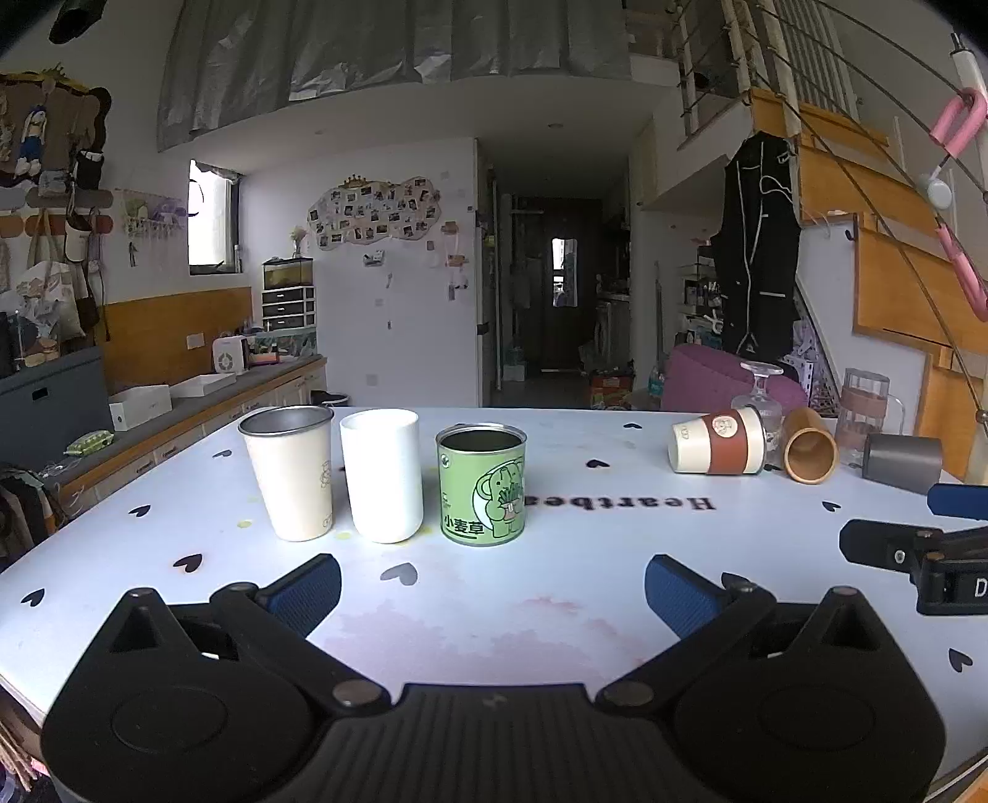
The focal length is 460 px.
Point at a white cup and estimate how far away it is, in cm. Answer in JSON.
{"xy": [378, 441], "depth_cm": 31.8}
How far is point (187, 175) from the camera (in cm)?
185.4
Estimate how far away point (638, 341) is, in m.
2.738
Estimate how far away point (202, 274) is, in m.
2.232
